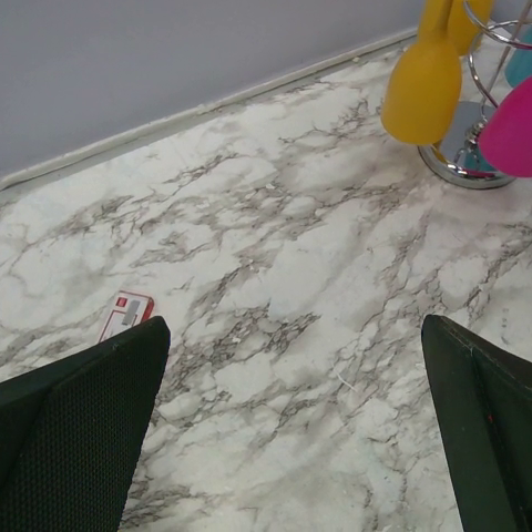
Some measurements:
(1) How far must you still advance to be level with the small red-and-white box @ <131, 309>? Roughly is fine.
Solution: 0.18 m or so.
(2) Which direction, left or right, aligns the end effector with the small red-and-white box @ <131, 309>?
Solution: Easy: left.
